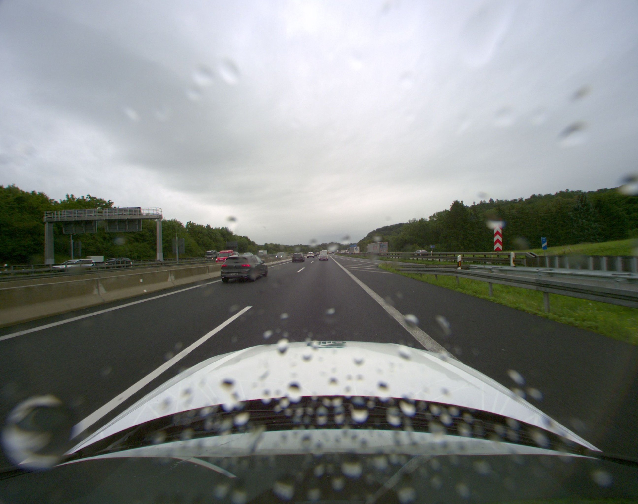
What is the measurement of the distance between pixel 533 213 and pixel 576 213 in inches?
358

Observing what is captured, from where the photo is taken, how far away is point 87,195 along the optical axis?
50.4 metres

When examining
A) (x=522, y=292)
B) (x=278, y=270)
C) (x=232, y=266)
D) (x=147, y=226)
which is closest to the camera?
(x=522, y=292)

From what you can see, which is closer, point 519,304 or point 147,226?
point 519,304

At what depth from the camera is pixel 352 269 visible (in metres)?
20.0

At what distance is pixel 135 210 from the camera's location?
117 feet

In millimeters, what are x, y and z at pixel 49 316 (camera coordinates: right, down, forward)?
(-6851, 1636, 5966)

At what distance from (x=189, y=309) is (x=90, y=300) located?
3.33 m

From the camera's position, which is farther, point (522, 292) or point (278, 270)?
point (278, 270)

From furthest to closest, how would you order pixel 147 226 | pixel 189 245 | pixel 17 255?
1. pixel 189 245
2. pixel 147 226
3. pixel 17 255

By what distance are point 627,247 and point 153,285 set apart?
40.0 m

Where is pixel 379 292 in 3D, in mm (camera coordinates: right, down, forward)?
(2050, 1506, 8731)

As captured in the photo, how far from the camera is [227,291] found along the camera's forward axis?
31.0 ft

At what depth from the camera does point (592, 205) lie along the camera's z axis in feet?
210

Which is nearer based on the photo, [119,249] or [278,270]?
[278,270]

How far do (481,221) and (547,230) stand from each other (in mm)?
16568

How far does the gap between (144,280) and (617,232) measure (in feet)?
320

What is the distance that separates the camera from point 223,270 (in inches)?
454

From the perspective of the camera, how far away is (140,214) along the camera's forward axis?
35.8 meters

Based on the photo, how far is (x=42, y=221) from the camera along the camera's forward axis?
38163mm

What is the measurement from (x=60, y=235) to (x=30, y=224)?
10.0 meters

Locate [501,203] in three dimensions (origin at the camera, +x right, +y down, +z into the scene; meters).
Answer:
(57.80, -15.19, 77.48)

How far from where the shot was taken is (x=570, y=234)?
219 feet
